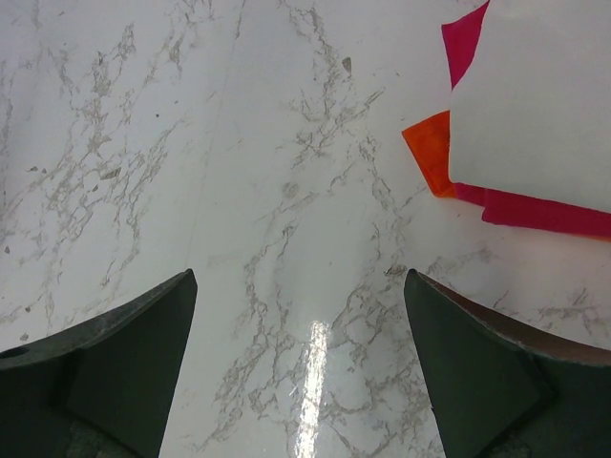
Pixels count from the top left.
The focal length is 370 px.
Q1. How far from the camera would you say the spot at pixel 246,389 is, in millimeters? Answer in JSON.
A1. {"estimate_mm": 241}

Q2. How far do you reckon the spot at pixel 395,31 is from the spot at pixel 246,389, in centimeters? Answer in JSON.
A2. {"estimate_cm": 27.4}

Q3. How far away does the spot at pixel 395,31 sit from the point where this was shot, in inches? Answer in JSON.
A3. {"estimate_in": 10.8}

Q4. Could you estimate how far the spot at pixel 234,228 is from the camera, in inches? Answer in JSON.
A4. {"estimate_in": 11.0}

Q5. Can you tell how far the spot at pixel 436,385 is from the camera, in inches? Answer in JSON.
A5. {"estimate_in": 4.6}

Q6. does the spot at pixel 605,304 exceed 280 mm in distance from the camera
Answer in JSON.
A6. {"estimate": false}

